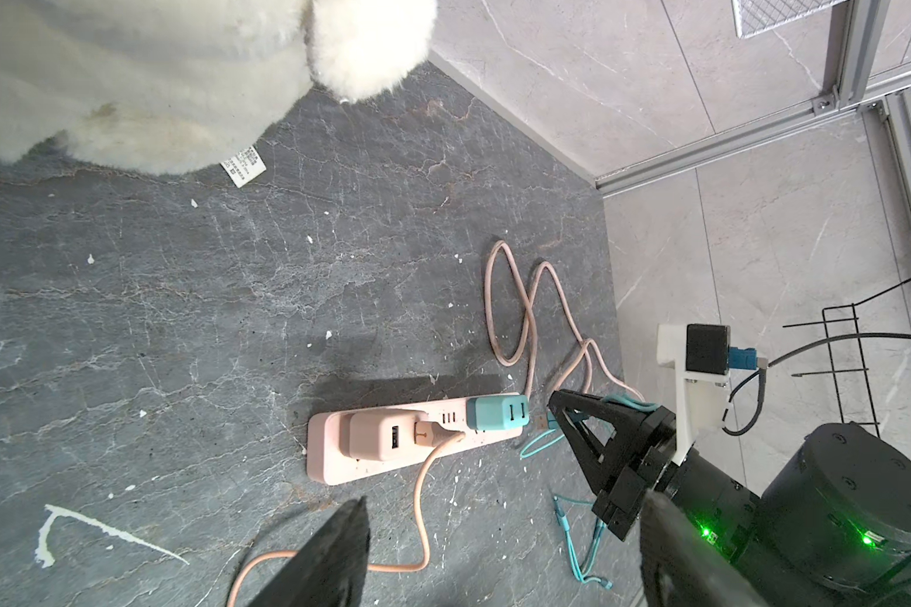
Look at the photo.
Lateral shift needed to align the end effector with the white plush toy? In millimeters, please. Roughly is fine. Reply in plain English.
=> Approximately 98 mm to the left.
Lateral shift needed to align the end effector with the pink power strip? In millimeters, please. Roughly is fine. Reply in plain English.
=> Approximately 113 mm to the left.
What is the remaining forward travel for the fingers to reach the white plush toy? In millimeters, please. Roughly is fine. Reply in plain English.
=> That'd be 93 mm.
